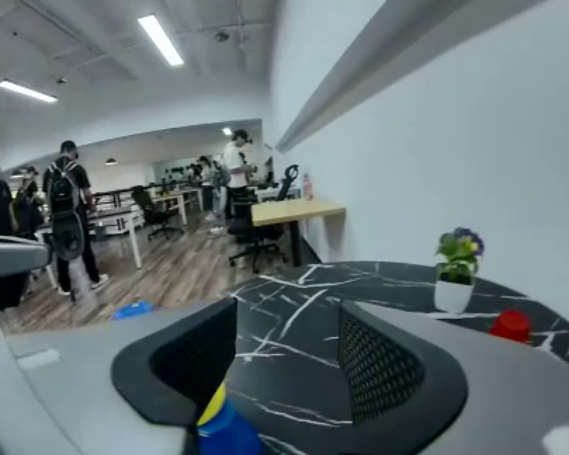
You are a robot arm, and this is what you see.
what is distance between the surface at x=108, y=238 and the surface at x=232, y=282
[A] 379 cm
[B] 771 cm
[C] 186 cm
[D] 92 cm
[A] 379 cm
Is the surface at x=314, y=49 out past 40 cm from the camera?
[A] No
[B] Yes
[B] Yes
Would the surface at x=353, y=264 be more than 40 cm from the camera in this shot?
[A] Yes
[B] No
[A] Yes
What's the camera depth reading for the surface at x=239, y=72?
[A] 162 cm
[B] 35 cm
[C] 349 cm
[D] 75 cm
[C] 349 cm
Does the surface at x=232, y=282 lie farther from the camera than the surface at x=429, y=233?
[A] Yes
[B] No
[A] Yes
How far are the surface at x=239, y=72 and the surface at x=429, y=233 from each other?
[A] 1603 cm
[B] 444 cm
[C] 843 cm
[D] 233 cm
[B] 444 cm
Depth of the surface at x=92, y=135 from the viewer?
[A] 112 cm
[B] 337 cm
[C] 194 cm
[B] 337 cm
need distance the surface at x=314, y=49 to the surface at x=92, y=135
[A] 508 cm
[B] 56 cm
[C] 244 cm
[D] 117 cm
[A] 508 cm
